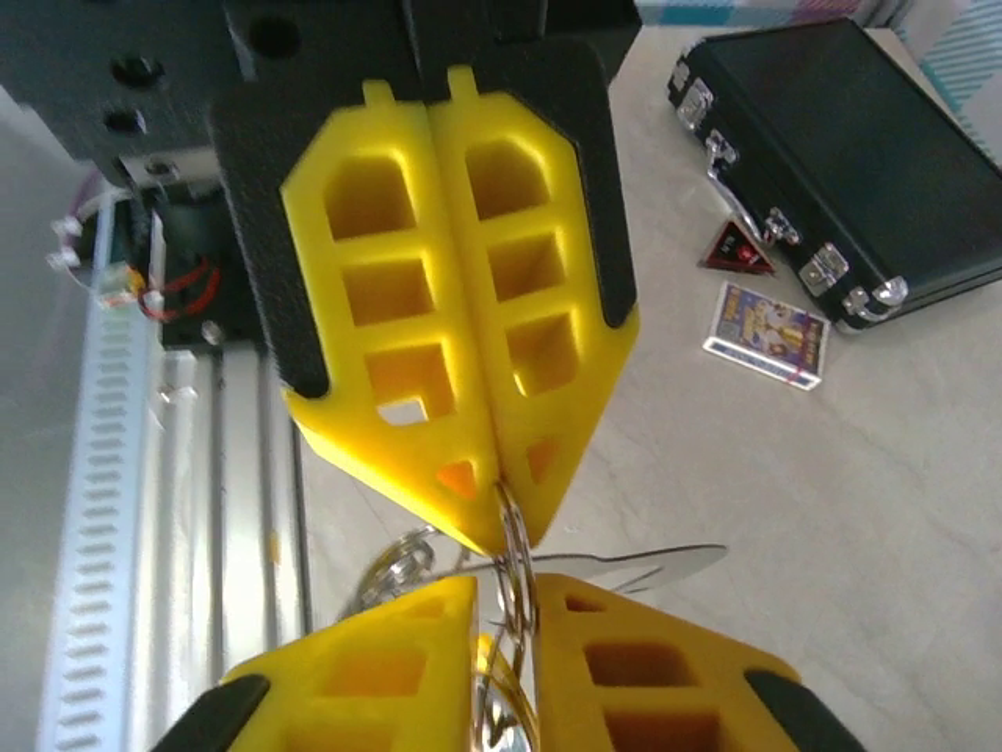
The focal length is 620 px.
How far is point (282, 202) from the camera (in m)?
0.075
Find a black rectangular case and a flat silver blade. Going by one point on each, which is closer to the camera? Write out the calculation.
Black rectangular case: pixel (814, 141), depth ~ 50.6 cm
Flat silver blade: pixel (658, 564), depth ~ 39.7 cm
Depths: 39.7 < 50.6
Closer to the camera: flat silver blade
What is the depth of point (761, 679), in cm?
6.2
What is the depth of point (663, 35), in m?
0.660
